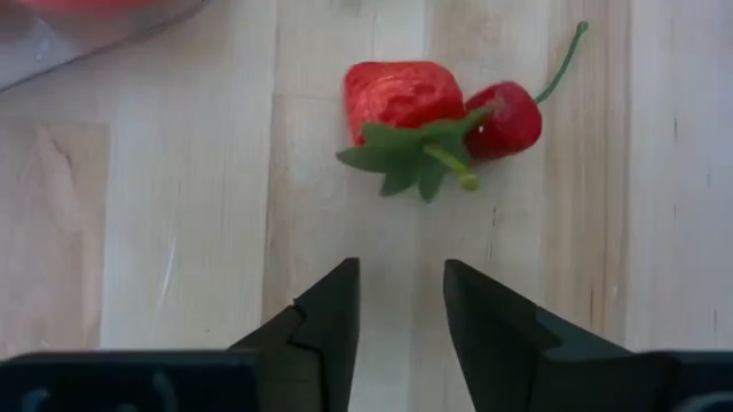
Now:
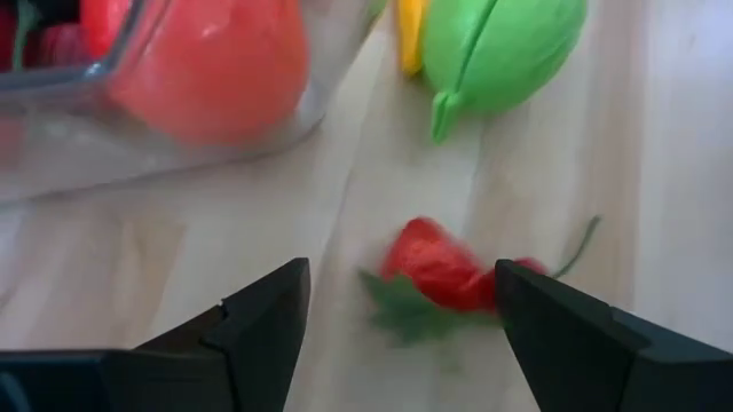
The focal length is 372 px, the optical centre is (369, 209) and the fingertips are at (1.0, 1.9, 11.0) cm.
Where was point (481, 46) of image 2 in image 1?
out of view
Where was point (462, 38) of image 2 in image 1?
out of view
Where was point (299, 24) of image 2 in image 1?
out of view
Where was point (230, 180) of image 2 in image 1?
[144, 58]
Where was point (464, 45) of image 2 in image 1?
out of view
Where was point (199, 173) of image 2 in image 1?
[106, 57]
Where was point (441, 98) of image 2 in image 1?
out of view
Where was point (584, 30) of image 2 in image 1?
out of view
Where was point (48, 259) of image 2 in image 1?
out of view
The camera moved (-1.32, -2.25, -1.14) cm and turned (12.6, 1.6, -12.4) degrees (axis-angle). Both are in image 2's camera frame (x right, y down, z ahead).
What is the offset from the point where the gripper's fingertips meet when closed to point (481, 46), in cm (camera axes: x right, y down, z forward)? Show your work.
Same point in image 1: out of view, so can't triangulate
Depth ≈ 10.9 cm
Right of the camera = (x − centre x) × depth ÷ focal length = (481 − 369) × 10.9 ÷ 372 = 3.3 cm
Down from the camera = (y − centre y) × depth ÷ focal length = (46 − 209) × 10.9 ÷ 372 = -4.8 cm
Offset = (right, down, depth) − fingertips = (3.3, -4.8, 10.9) − (1.0, 1.9, 11.0) = (2.3, -6.7, -0.1) cm
Between the fingers? no
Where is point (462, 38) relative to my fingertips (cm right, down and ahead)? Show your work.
Same point in image 1: out of view, so can't triangulate
Depth ≈ 11.0 cm
Right of the camera = (x − centre x) × depth ÷ focal length = (462 − 369) × 11.0 ÷ 372 = 2.8 cm
Down from the camera = (y − centre y) × depth ÷ focal length = (38 − 209) × 11.0 ÷ 372 = -5.1 cm
Offset = (right, down, depth) − fingertips = (2.8, -5.1, 11.0) − (1.0, 1.9, 11.0) = (1.8, -7.0, 0.0) cm
Between the fingers? no
